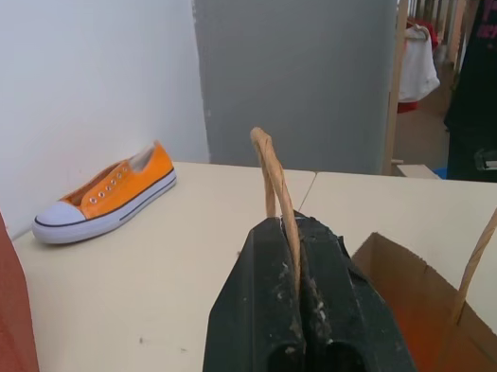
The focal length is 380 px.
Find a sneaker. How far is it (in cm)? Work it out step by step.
Location: (110, 203)
Edge pixels: (91, 179), (121, 225)
Apparent size = sqrt((121 - 91)**2 + (225 - 179)**2) = 55 px
Real size ~ 7.8 cm
Distance = focal length * real size / apparent size = 380 * 7.8 / 55 = 53.9 cm
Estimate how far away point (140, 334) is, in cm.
35.1
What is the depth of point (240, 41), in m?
0.881
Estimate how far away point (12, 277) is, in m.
0.328
